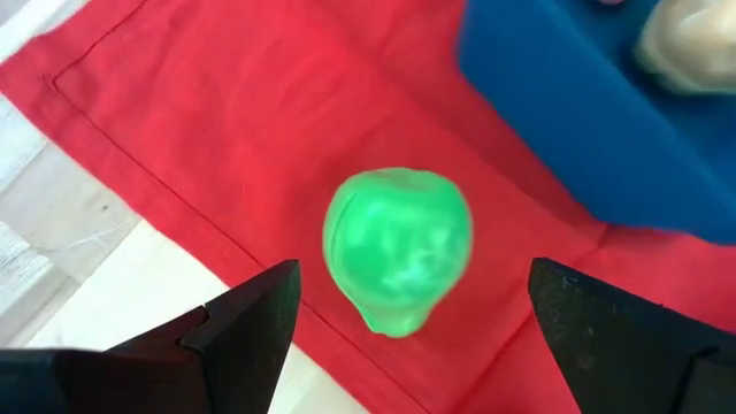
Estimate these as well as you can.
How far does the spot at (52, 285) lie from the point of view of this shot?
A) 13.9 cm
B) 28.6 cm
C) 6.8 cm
A)
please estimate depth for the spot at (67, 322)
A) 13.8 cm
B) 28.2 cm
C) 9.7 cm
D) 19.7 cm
A)
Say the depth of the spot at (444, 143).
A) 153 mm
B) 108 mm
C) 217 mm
A)
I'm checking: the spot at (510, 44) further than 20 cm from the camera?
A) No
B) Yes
A)
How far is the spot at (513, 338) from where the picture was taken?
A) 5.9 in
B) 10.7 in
A)
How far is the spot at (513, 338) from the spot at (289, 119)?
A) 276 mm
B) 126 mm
B)
